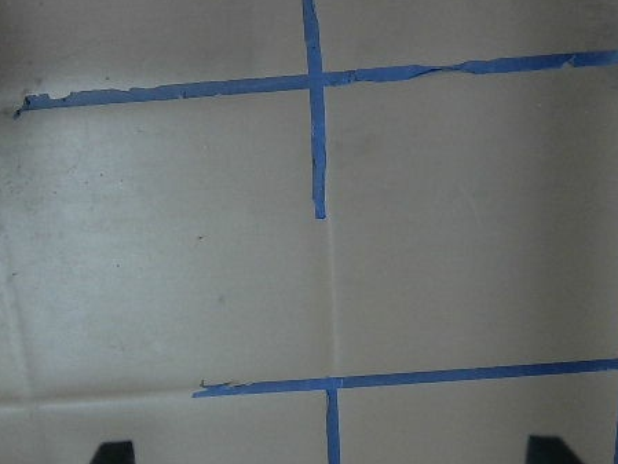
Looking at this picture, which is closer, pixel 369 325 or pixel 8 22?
pixel 8 22

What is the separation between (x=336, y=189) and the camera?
0.479m

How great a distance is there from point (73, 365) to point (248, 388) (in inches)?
5.62

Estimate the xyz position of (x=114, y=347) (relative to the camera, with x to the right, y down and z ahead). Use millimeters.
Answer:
(-156, 93, 508)

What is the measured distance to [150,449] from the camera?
537mm

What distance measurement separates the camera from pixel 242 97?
456 mm

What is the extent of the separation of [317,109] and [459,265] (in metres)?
0.163

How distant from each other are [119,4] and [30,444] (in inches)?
14.32

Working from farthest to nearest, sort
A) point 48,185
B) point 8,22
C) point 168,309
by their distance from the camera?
1. point 168,309
2. point 48,185
3. point 8,22

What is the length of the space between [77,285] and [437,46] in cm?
32.2

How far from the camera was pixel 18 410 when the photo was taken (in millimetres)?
521

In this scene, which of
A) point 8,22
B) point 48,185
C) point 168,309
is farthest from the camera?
point 168,309

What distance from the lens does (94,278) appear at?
0.491 m

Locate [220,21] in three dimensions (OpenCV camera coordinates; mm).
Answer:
(-61, -146, 440)

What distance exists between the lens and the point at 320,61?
45.1cm

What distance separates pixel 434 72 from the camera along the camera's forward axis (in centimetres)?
45.8

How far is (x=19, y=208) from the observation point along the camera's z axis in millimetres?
472

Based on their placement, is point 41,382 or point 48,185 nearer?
point 48,185

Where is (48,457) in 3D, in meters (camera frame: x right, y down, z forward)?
(-0.220, 0.191, 0.535)

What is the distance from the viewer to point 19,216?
474mm

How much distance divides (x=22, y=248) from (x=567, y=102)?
0.418 meters

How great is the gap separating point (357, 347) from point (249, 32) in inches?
10.08

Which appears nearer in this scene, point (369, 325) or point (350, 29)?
point (350, 29)
